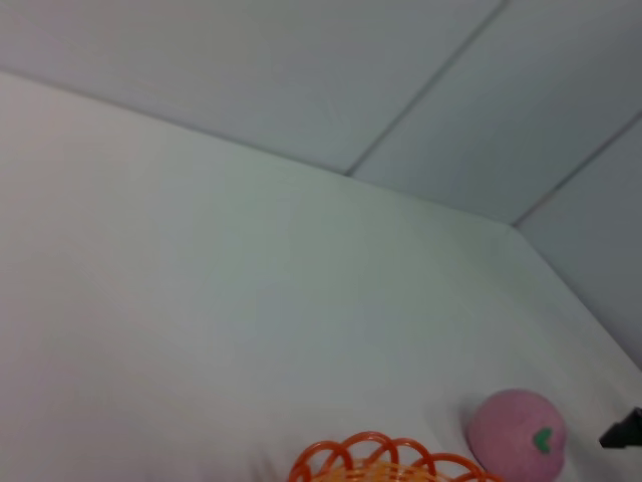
lens-to-spot at pixel (590, 51) distance (mm) = 597
lens-to-spot at pixel (88, 448) distance (mm) = 235
lens-to-spot at pixel (68, 278) distance (mm) = 286
lens-to-spot at pixel (19, 418) distance (mm) = 226
lens-to-spot at pixel (114, 308) distance (mm) = 290
